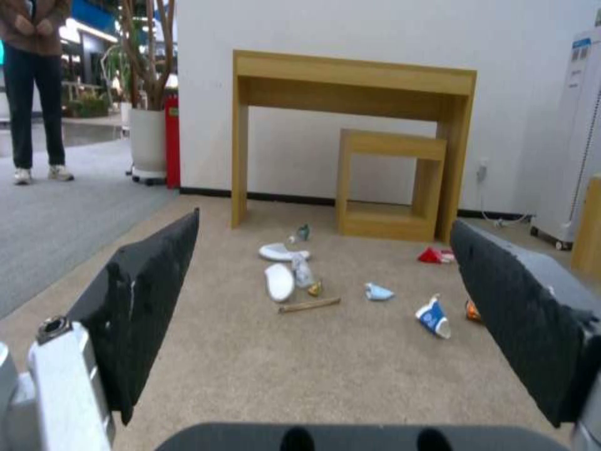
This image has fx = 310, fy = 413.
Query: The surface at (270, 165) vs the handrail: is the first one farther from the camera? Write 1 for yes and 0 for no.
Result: I don't see the handrail anywhere in the frame.
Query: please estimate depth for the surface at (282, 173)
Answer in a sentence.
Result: In camera coordinates, the surface at (282, 173) has a depth of 7.7 feet.
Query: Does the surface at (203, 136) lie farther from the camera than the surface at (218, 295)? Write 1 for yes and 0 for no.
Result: 1
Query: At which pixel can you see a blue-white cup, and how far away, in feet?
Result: (433, 317), 3.5 feet
